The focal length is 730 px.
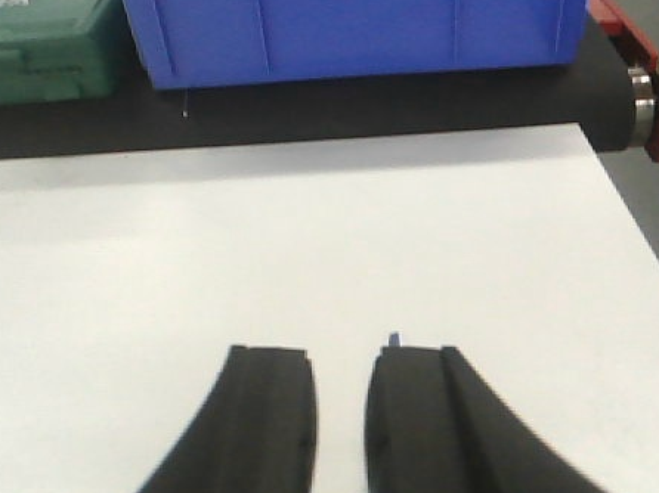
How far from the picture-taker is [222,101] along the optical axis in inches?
29.59

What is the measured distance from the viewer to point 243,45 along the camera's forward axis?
725 mm

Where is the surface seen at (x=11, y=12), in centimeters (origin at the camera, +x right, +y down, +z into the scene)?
(-34.1, -25.2, 78.5)

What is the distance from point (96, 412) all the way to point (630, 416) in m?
0.33

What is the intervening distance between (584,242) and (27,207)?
1.604 feet

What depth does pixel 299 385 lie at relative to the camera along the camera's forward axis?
4.06 inches

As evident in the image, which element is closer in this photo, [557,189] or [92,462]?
[92,462]

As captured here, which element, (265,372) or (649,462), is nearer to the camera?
(265,372)

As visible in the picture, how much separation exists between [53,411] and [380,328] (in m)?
0.22

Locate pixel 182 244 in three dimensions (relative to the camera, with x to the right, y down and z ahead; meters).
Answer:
(-0.122, -0.002, 0.614)

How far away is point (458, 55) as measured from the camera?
0.72 m

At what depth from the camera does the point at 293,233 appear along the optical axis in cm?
61.1

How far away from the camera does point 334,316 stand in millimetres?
527

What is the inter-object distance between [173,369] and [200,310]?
58 mm

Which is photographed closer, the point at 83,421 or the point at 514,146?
the point at 83,421

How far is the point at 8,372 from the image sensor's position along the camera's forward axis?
513 mm

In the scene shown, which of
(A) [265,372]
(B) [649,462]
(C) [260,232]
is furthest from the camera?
(C) [260,232]

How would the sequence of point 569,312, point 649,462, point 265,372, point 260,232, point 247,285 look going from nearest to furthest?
point 265,372, point 649,462, point 569,312, point 247,285, point 260,232

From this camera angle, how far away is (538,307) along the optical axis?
515 mm

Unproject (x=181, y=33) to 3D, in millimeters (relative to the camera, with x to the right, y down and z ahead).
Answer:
(-147, -212, 719)

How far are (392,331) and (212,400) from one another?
41.6cm

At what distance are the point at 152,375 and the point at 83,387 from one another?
4.5 cm

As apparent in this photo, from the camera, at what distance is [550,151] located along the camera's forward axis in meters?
0.68
